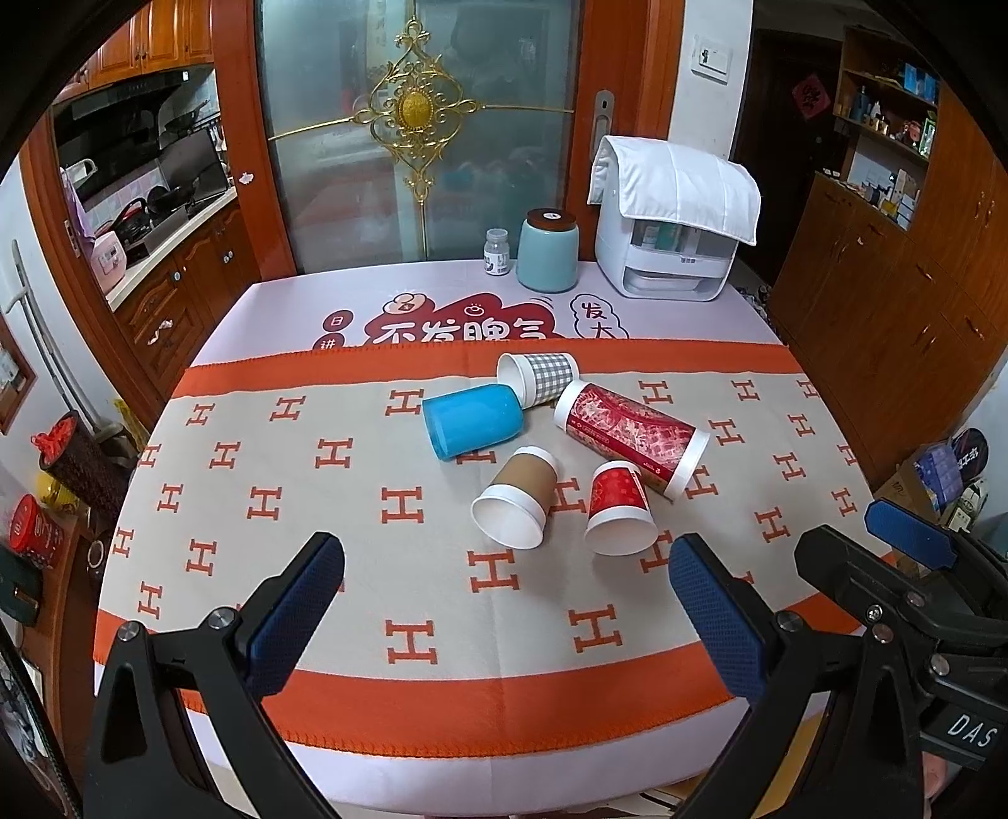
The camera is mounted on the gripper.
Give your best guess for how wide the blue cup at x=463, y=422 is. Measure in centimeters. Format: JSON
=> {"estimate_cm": 6.8}
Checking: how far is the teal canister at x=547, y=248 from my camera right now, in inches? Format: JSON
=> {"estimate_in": 24.6}
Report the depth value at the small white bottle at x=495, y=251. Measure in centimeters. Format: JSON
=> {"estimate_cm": 69.7}
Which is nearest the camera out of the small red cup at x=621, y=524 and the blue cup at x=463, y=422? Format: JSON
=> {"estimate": "small red cup"}
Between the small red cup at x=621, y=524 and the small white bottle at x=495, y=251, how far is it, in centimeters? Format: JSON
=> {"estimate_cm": 56.7}
